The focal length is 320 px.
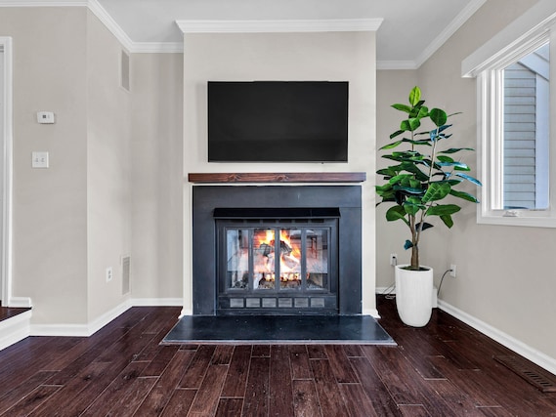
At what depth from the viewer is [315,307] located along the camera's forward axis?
2.83 meters

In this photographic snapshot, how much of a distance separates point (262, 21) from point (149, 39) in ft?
3.77

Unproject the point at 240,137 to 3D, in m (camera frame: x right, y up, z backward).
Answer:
(-0.33, 0.62, -2.81)

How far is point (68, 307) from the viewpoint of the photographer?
7.98 feet

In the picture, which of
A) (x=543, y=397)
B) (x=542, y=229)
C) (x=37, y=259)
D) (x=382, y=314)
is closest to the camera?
(x=543, y=397)

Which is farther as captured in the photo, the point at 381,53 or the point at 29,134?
the point at 381,53

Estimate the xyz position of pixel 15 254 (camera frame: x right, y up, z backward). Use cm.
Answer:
(-201, -35, -241)

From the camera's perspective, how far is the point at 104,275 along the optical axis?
106 inches

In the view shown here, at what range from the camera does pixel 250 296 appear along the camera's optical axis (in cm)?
282

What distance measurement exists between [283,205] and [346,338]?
118cm

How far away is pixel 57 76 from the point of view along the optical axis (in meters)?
2.45

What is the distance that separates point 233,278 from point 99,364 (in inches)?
47.0

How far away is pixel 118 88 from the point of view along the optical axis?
117 inches

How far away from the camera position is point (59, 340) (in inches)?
92.6

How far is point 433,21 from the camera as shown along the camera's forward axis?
112 inches

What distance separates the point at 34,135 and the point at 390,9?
301 centimetres

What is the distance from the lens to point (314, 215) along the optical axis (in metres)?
2.81

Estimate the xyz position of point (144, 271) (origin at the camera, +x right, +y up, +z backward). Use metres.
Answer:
(-1.35, -0.64, -3.20)

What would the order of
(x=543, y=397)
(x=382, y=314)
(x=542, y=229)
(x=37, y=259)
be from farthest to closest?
(x=382, y=314) > (x=37, y=259) > (x=542, y=229) > (x=543, y=397)

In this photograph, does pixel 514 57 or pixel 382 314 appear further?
pixel 382 314

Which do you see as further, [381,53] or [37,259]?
[381,53]

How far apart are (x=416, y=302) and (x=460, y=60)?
2094 millimetres

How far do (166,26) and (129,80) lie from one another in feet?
2.19
